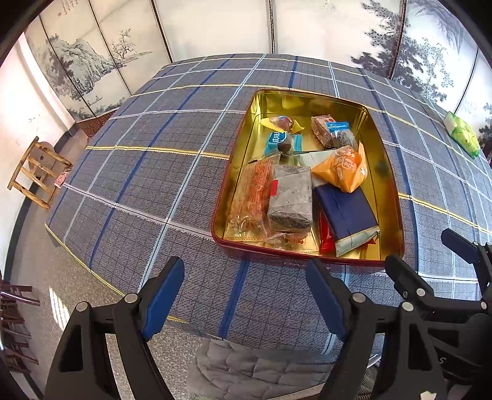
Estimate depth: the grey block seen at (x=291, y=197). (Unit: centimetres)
15.1 cm.
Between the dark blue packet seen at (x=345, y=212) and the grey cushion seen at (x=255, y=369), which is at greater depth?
Looks like the grey cushion.
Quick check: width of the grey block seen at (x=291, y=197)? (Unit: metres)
Roughly 0.035 m.
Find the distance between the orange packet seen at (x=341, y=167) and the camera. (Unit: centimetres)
The orange packet seen at (x=341, y=167) sits about 15.3 cm away.
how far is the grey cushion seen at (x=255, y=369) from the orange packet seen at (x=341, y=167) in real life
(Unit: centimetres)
Roughly 27.6 cm.
